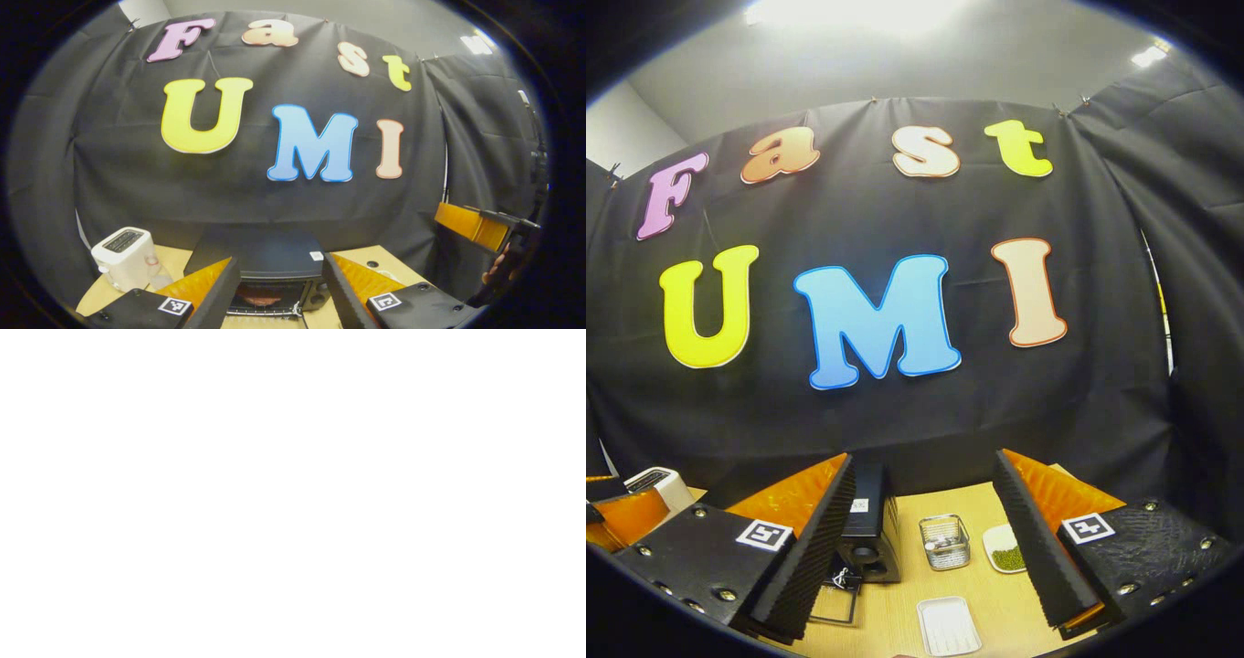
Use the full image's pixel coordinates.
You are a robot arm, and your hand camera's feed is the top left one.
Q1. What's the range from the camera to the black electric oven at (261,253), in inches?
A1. The black electric oven at (261,253) sits about 15.9 inches away.

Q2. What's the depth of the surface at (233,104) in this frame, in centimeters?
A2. Estimated at 61.4 centimeters.

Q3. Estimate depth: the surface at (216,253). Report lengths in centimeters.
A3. Estimated at 37.3 centimeters.

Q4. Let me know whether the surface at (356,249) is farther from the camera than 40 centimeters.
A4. yes

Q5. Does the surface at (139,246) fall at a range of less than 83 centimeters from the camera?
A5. yes

